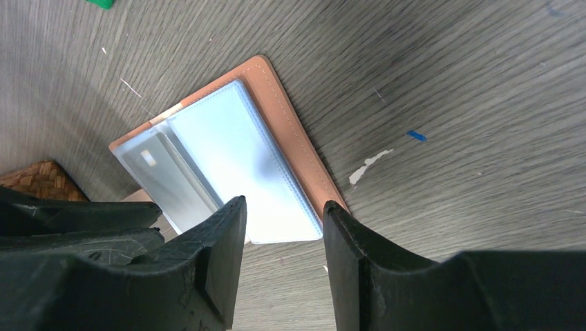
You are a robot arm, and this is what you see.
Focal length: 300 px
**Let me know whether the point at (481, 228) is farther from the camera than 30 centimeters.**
No.

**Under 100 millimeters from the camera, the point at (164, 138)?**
No.

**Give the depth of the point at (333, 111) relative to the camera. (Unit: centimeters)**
~13.3 centimeters.

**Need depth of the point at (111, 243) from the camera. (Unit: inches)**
~6.9 inches.

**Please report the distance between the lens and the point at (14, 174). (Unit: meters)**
~0.292 meters.

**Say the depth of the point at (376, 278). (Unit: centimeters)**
~5.9 centimeters.

